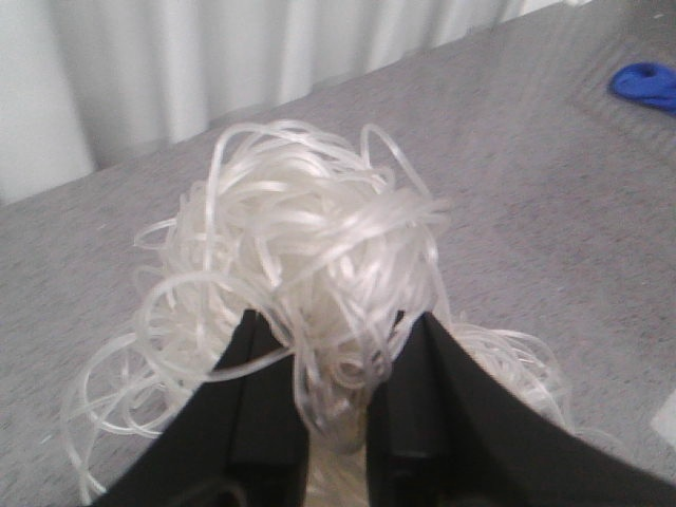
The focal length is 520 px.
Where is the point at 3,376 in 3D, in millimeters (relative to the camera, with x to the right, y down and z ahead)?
(-225, 98, 351)

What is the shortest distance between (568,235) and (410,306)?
46.2 cm

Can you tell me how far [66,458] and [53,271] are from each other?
0.484 ft

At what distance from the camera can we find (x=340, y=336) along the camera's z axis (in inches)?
3.78

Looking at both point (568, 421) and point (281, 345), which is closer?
point (281, 345)

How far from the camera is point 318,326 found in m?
0.10

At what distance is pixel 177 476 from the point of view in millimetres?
66

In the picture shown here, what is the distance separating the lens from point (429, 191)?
1.734ft

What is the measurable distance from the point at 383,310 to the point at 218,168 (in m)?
0.06

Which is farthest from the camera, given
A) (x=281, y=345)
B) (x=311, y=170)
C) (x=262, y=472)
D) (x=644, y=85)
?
(x=644, y=85)

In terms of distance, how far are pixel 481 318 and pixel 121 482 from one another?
1.316ft

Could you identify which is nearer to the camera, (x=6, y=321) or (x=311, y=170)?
(x=311, y=170)

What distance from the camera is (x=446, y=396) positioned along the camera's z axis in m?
0.09

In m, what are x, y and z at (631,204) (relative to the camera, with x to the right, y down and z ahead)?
(0.313, -0.027, 0.559)

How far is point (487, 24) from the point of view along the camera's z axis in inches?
31.03

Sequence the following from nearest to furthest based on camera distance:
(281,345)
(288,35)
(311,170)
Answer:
(281,345) → (311,170) → (288,35)

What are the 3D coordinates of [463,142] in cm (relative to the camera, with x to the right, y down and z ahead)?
(14.1, -10.0, 59.0)

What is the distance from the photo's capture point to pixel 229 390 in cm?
8.4

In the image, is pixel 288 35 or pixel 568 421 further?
pixel 288 35

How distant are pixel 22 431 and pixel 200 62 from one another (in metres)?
0.33

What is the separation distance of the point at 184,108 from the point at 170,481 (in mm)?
486

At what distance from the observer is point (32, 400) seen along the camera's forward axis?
0.34 m

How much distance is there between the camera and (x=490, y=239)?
1.631 ft
